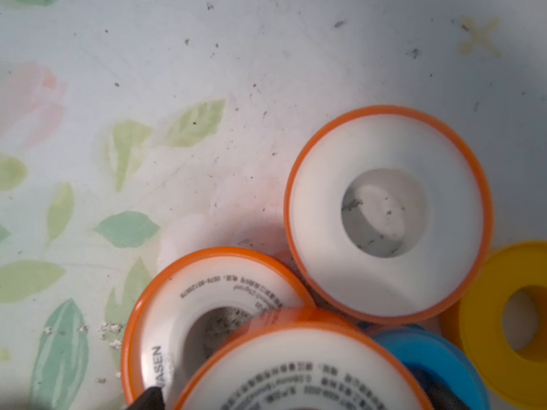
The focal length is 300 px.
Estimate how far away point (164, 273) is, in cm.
10.3
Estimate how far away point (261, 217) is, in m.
0.13
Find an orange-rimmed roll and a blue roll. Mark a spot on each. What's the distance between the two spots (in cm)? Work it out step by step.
Orange-rimmed roll: at (219, 286), depth ≈ 10.3 cm
Blue roll: at (427, 353), depth ≈ 10.1 cm
Offset in the image plane ≈ 7.4 cm
Depth offset = 10.3 − 10.1 = 0.2 cm
Straight-line distance = √(offset in the image plane² + depth offset²) = √(7.4² + 0.2²) = 7.4 cm
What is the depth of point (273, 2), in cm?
14.3
